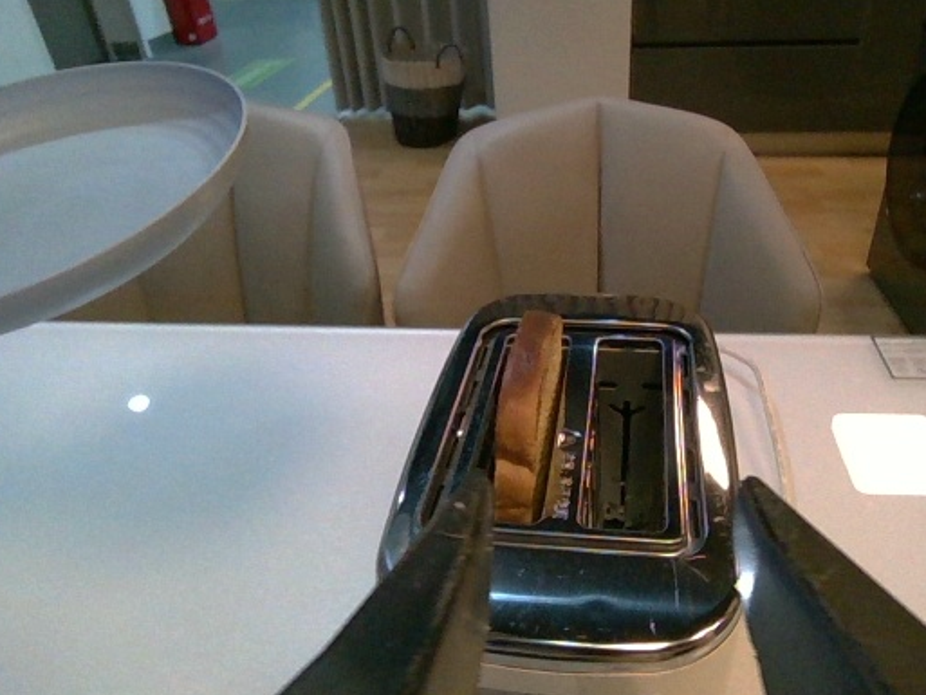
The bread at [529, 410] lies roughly eight inches from the fingertips.
